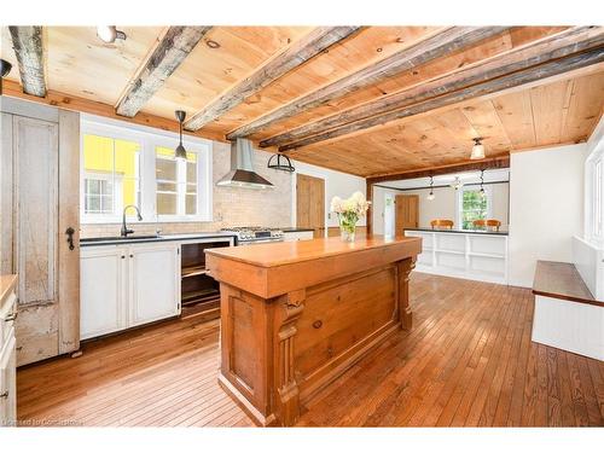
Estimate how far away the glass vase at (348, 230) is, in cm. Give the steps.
Opposite edges: (348, 216), (348, 241)
True size ≈ 23.4 cm
Apparent size = 241 - 216 = 25 px
Focal length ≈ 260 px
Distance = focal length * true size / apparent size = 260 * 23.4 / 25 = 243.4 cm
